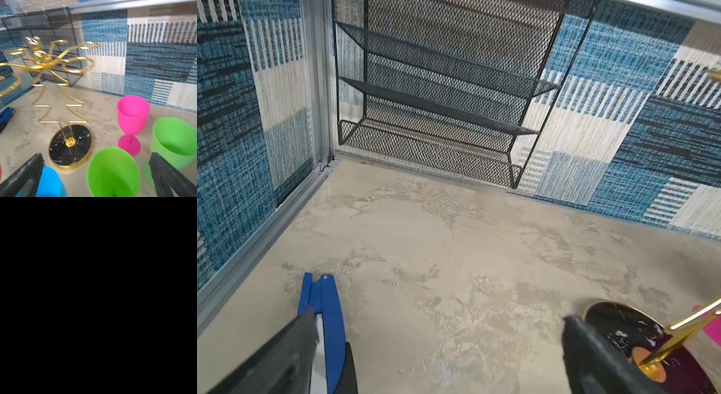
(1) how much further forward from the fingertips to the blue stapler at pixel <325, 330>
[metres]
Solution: 0.111 m.
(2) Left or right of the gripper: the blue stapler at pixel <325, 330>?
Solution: Left.
